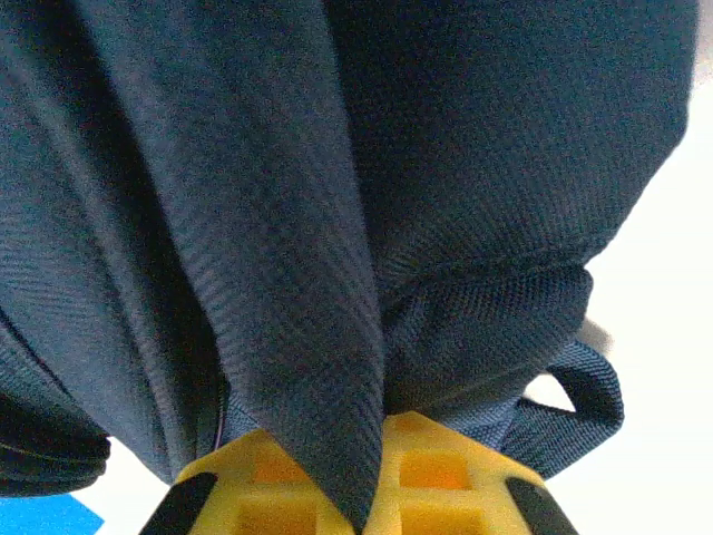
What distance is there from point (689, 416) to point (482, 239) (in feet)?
0.317

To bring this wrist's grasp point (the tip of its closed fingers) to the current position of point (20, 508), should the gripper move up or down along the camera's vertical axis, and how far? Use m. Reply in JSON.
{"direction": "down", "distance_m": 0.313}

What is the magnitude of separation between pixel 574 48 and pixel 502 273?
1.40 inches

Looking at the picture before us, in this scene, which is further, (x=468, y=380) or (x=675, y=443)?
(x=675, y=443)

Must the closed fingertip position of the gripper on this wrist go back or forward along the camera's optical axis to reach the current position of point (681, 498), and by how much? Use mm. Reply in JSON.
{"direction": "forward", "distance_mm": 48}

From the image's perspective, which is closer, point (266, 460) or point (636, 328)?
point (266, 460)

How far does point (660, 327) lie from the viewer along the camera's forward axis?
0.339 ft

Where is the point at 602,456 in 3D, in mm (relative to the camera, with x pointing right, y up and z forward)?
(86, -66, 149)

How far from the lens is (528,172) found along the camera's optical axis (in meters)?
0.067

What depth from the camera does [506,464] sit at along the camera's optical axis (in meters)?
0.066

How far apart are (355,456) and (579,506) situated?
0.165 metres

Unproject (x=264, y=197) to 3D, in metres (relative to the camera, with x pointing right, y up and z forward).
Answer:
(-0.010, 0.008, 0.051)

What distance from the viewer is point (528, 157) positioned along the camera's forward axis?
6.6 centimetres

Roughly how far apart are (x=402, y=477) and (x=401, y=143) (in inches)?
2.12

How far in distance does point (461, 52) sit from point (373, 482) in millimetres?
61

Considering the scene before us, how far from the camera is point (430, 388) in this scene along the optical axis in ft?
0.260

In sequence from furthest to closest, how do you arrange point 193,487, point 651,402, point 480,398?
point 651,402 > point 480,398 > point 193,487

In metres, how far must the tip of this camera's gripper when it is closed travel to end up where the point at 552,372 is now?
0.058

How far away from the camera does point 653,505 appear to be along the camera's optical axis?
5.98 inches

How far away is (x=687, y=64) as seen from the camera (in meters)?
0.064

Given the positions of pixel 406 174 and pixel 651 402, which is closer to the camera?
pixel 406 174

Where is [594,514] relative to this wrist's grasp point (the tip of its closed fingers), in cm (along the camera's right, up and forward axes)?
(9.6, -6.6, 8.1)

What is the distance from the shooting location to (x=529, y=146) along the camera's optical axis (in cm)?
6.5

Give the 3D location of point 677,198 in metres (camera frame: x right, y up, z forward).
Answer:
(0.063, 0.013, 0.083)

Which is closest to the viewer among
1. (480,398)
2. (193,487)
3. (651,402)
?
(193,487)

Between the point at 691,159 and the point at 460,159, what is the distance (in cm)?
4.7

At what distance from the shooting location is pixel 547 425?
0.116 m
